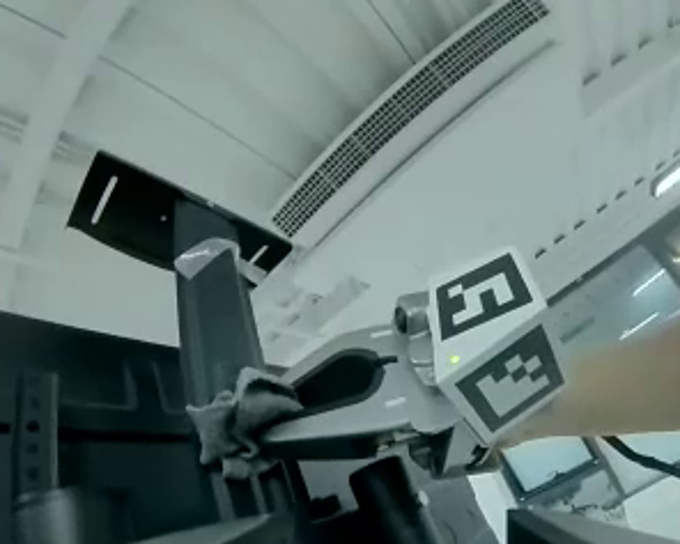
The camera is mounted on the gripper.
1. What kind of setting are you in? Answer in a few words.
Indoors, under a white ceiling
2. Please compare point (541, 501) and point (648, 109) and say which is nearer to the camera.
Point (648, 109).
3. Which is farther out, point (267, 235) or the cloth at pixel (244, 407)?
Point (267, 235).
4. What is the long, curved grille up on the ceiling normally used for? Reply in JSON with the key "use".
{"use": "letting air flow in or out of the room for ventilation"}
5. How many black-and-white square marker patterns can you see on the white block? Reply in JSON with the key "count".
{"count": 2}
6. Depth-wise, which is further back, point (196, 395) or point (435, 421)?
Point (196, 395).
